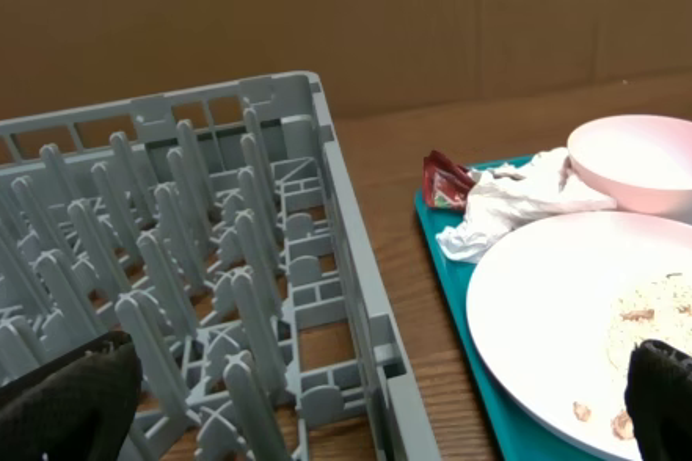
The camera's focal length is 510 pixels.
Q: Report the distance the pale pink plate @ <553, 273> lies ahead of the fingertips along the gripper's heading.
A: 202 mm
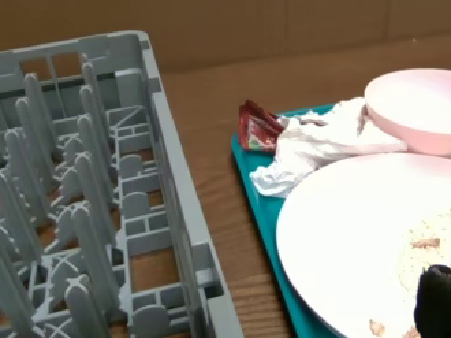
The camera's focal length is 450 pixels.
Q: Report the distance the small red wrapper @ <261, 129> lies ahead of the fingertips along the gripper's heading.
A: 295 mm
